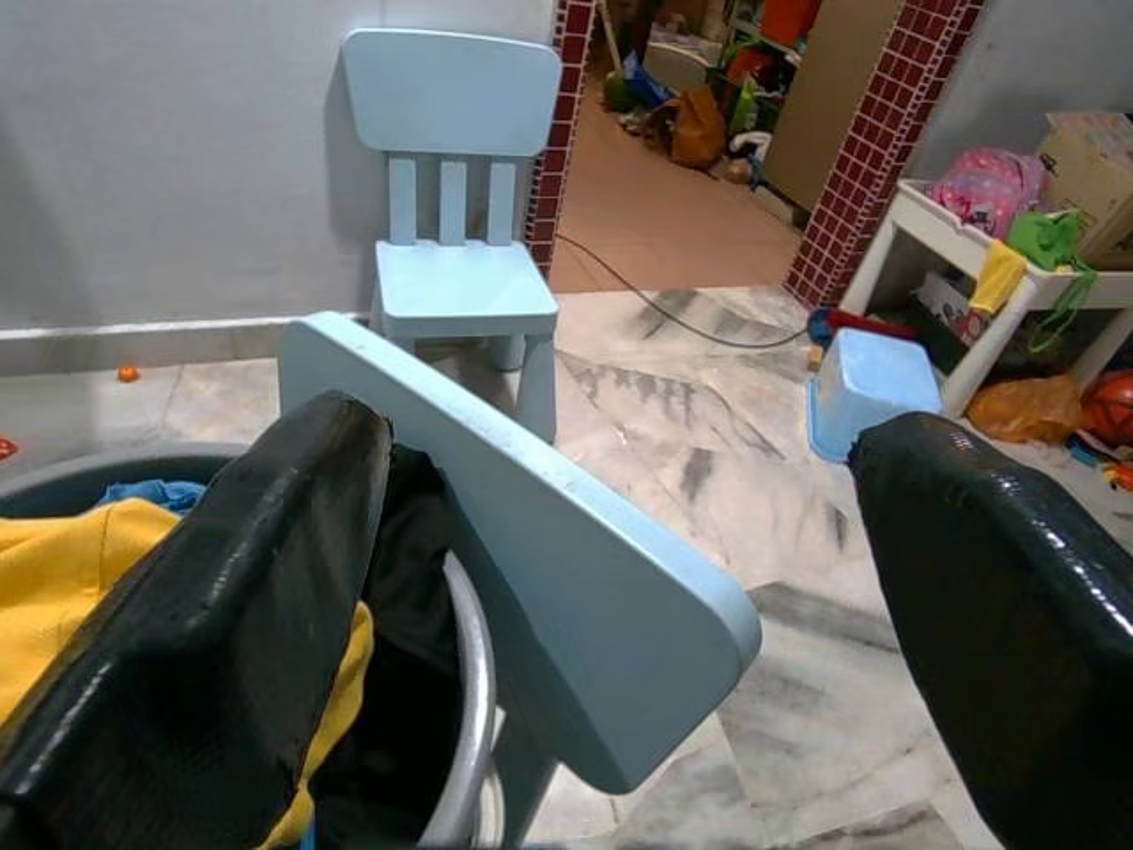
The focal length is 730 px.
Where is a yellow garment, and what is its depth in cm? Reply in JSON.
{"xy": [1004, 266], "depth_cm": 149.2}
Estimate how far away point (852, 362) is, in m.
1.47
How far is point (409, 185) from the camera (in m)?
1.27
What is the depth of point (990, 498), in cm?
7.2
